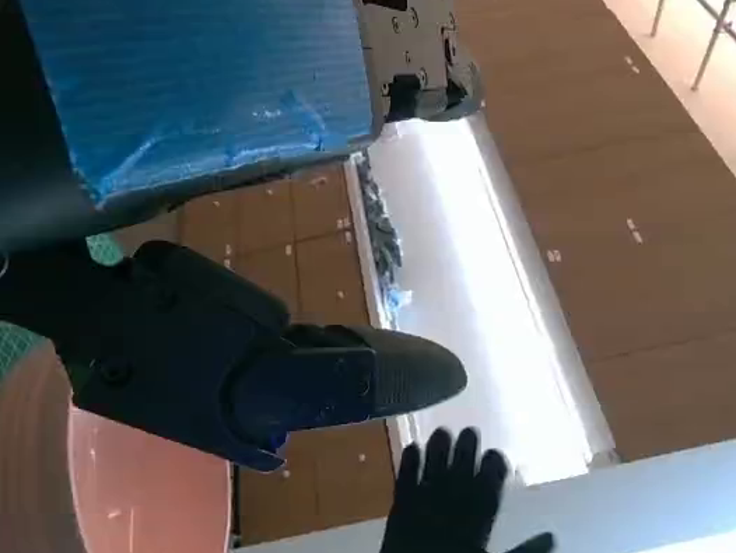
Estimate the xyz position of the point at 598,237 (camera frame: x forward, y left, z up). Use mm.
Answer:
(2289, -979, 166)

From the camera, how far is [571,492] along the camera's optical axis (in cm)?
104.6

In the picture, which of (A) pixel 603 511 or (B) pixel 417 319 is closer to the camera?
(A) pixel 603 511

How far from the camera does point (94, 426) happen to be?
35.6 cm

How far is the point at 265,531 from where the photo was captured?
191.2cm

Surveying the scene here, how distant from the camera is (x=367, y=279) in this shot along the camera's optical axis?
2.36 m

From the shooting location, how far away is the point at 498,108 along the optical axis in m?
2.78

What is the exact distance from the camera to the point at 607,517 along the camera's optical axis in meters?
1.00

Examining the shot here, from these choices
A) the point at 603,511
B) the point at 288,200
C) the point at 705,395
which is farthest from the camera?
the point at 288,200

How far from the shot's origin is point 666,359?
196.1 centimetres

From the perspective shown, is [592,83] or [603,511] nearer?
[603,511]

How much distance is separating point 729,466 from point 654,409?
937 millimetres

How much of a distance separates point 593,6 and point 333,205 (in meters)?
1.92

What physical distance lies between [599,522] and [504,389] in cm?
124.9

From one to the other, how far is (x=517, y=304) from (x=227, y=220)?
4.537ft

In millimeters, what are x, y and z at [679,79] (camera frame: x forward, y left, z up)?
(3033, -1780, 1128)

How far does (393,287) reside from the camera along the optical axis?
101.65 inches

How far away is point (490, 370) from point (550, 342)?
27.9cm

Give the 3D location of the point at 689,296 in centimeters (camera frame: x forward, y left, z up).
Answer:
(206.4, -124.4, -7.6)

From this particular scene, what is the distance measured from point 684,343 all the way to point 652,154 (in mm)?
945

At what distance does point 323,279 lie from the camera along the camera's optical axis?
2384 millimetres

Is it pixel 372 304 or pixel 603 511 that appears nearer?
pixel 603 511

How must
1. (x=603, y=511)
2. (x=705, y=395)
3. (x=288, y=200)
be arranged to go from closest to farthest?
(x=603, y=511) → (x=705, y=395) → (x=288, y=200)
